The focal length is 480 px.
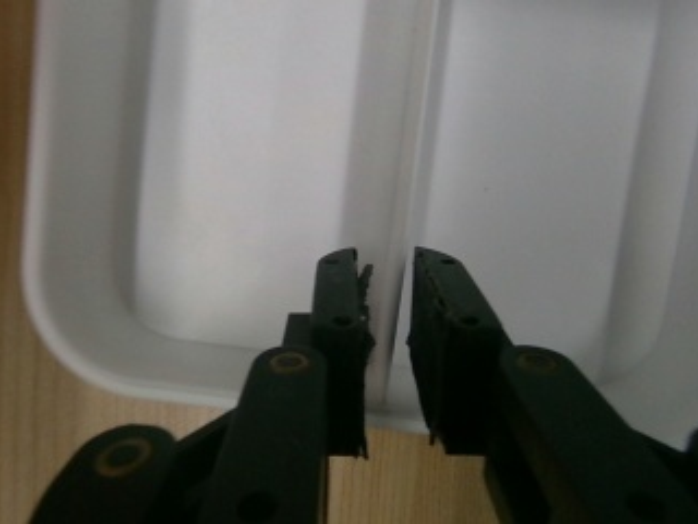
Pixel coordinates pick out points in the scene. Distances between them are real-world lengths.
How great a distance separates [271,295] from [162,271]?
0.030 m

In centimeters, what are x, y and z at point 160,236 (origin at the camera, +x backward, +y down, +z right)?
(-12.5, -0.7, -5.1)

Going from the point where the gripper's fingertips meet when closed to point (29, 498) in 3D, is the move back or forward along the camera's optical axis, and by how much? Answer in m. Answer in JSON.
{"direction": "forward", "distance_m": 0.019}

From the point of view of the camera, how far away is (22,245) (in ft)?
0.413

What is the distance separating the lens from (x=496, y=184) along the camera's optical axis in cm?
12.6

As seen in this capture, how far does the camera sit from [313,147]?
0.124 m

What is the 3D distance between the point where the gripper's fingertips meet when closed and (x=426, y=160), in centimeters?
3.7

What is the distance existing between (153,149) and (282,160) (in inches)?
1.34

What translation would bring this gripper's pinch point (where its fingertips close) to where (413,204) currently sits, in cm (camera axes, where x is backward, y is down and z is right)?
(-0.4, -2.2, 0.9)

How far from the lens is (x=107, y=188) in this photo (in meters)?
0.117

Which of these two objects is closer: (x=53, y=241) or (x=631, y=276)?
(x=53, y=241)

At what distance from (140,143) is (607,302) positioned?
5.04 inches

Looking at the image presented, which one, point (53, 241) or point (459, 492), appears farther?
point (459, 492)

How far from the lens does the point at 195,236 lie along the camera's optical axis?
0.126 meters

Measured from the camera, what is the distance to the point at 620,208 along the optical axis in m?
0.128

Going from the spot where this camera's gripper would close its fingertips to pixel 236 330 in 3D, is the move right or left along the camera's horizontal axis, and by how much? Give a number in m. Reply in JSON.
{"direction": "left", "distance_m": 0.037}

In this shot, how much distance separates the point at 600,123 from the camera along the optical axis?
0.410ft

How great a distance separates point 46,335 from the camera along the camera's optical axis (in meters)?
0.098

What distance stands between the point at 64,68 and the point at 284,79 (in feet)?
0.165

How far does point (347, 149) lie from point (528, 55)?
52 mm

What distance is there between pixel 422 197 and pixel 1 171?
0.368 feet

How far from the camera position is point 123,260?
125 mm

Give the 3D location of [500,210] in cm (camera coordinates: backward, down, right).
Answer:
(-12.7, -1.4, 4.0)

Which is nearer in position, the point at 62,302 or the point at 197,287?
the point at 62,302

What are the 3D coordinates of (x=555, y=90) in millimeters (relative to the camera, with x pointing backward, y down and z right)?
(-124, -44, 53)
